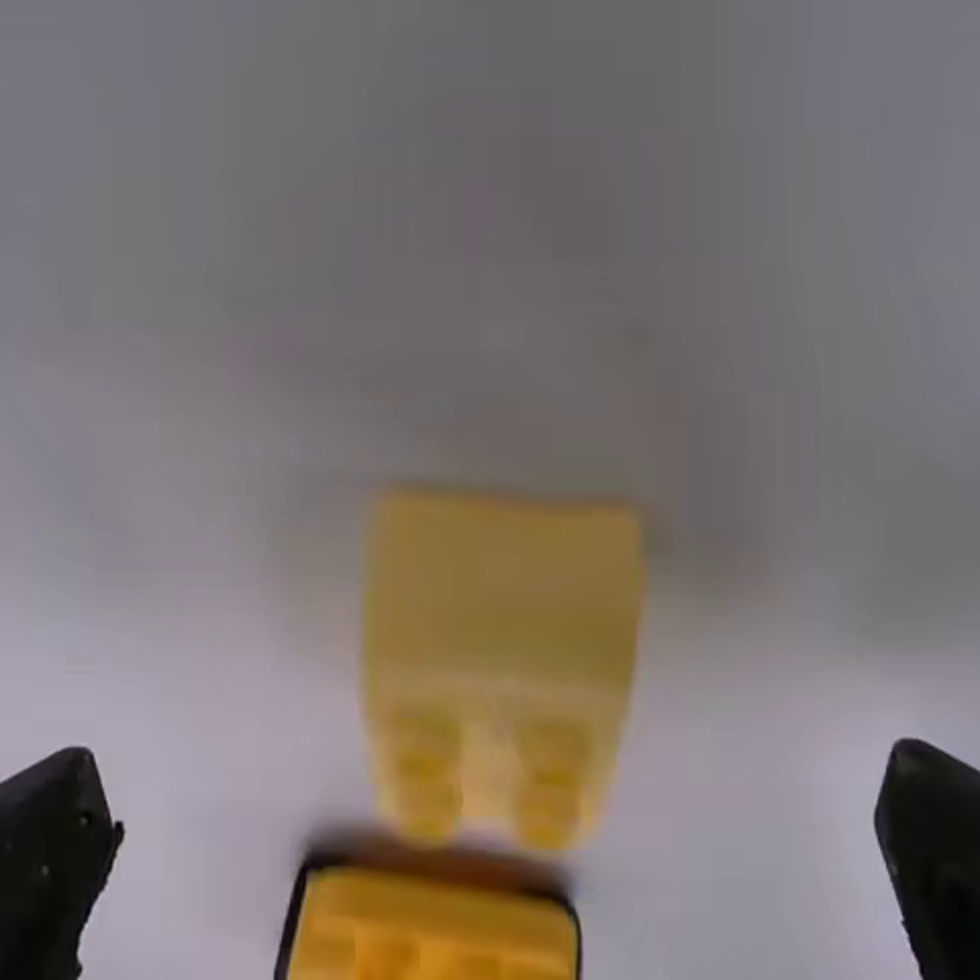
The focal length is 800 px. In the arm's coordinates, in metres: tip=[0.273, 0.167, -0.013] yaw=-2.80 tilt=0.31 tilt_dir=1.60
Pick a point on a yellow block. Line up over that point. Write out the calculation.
Yellow block: pixel (505, 593)
Where the gripper would land: (499, 738)
Offset right in the picture ≈ 0.000 m
Offset up in the picture ≈ 0.019 m
Picture right, in the arm's axes = (cos(yaw), sin(yaw)) = (cos(-2.80), sin(-2.80)) = (-0.942, -0.335)
Picture up, in the arm's axes = (-sin(yaw), cos(yaw)) = (0.335, -0.942)
Move = offset right · picture right + offset up · picture up = 0.000 · (-0.942, -0.335) + 0.019 · (0.335, -0.942) = (0.006, -0.018) m
New position = tip + move = (0.273, 0.167) + (0.006, -0.018) = (0.279, 0.149) m
Length of the move = √(0.006² + (-0.018)²) = 0.019 m
Lined up before the move (within 0.02 m)? 0.019 < 0.02, so yes
